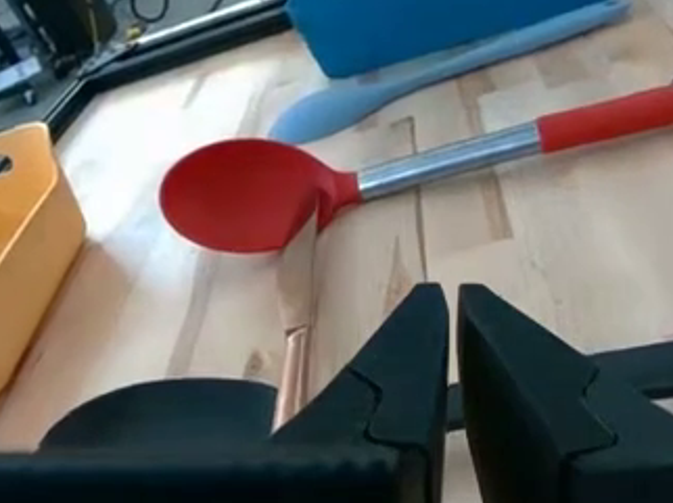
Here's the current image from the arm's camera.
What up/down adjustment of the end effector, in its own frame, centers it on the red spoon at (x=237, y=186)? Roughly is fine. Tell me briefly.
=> Move 7 cm down.
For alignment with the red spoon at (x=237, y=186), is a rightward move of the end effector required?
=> No.
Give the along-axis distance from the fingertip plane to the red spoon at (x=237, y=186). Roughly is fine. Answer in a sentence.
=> The red spoon at (x=237, y=186) lies ahead of the gripper tips, along the gripper axis, by 26 cm.
